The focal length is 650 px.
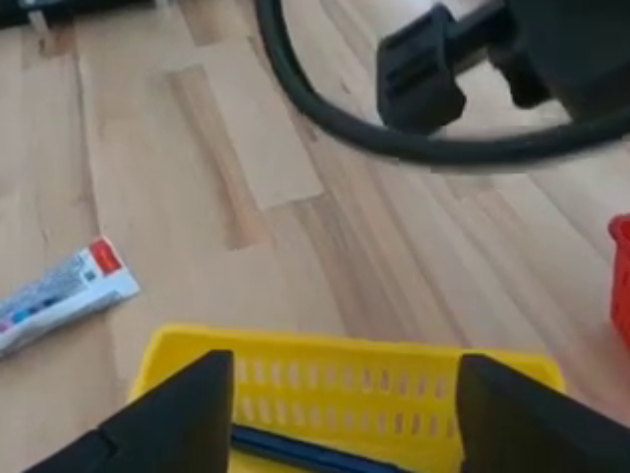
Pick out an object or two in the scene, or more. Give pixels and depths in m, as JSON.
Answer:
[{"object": "yellow tray", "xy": [343, 392], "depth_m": 0.256}]

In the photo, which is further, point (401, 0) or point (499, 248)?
point (401, 0)

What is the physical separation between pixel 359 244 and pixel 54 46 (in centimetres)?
34.0

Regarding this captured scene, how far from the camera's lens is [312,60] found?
0.50 meters

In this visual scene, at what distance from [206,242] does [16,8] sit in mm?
344

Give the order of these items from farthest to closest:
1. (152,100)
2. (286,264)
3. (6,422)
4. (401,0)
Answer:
(401,0) → (152,100) → (286,264) → (6,422)

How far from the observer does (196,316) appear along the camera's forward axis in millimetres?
328

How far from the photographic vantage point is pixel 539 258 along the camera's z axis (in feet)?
1.13

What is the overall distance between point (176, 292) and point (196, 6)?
0.33m

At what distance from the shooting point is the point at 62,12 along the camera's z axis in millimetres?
560

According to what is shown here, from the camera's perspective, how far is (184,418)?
7.7cm

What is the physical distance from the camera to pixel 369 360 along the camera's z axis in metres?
0.24

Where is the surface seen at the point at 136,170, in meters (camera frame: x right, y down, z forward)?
(-0.115, -0.042, 0.414)

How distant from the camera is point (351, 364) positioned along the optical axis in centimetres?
24.7

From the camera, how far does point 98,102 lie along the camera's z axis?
18.64 inches

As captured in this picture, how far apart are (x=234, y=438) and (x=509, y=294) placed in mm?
156

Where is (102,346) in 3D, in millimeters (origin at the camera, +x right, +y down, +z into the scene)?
(-106, 55, 317)
